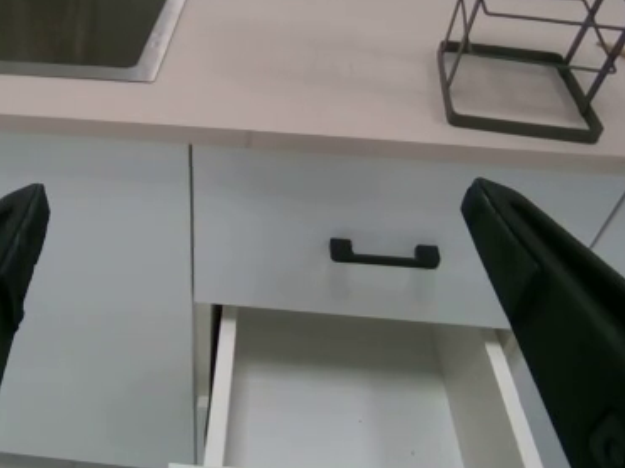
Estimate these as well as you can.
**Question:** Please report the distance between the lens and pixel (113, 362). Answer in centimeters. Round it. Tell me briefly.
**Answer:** Pixel (113, 362) has a depth from the camera of 66cm.

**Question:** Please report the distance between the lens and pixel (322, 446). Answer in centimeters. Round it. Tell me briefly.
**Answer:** Pixel (322, 446) has a depth from the camera of 69cm.

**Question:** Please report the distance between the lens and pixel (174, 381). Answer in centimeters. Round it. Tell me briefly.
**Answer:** Pixel (174, 381) has a depth from the camera of 68cm.

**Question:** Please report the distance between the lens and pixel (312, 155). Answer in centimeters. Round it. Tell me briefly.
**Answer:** Pixel (312, 155) has a depth from the camera of 47cm.

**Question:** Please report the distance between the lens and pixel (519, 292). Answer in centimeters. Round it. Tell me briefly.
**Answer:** Pixel (519, 292) has a depth from the camera of 12cm.

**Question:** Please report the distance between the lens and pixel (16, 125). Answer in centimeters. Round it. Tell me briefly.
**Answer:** Pixel (16, 125) has a depth from the camera of 42cm.

